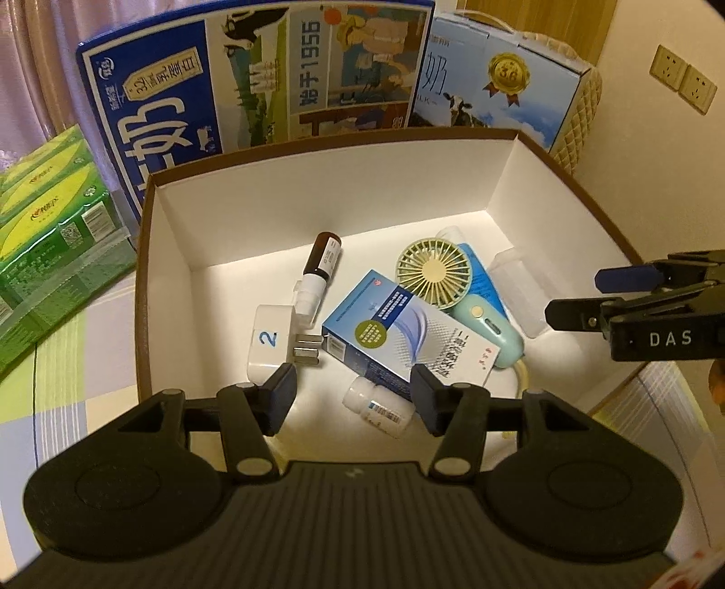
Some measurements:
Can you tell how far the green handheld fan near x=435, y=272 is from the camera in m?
about 0.267 metres
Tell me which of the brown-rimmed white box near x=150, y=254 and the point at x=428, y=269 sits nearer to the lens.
the brown-rimmed white box near x=150, y=254
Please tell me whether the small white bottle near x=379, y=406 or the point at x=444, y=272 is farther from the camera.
the point at x=444, y=272
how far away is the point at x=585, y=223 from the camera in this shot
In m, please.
about 0.248 metres
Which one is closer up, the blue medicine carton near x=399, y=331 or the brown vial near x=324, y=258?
the blue medicine carton
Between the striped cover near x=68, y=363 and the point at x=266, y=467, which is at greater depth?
the striped cover near x=68, y=363
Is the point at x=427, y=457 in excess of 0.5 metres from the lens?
nope
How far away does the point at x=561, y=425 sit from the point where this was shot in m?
about 0.074 metres
